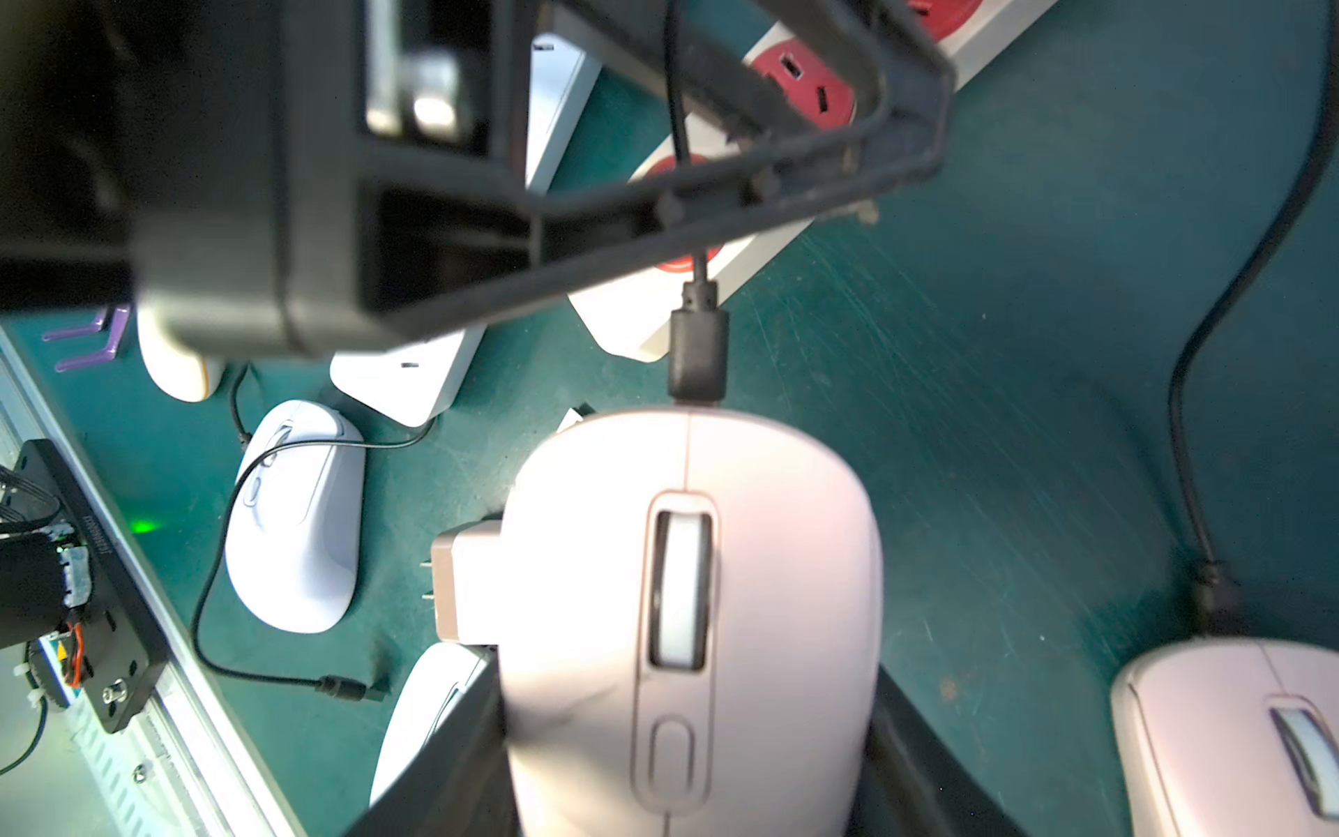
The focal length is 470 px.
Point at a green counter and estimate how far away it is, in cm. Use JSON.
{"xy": [978, 377], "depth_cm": 15.3}
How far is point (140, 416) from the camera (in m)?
0.308
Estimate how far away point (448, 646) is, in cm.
19.9
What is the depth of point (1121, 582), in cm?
14.0
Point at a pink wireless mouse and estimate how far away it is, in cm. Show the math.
Position in the image: (689, 579)
Endpoints: (503, 622), (880, 622)
Apparent size = 880 - 503 = 377 px
Real size ≈ 5.7 cm
Depth = focal length · real size / apparent size = 470 · 5.7 / 377 = 7.1 cm
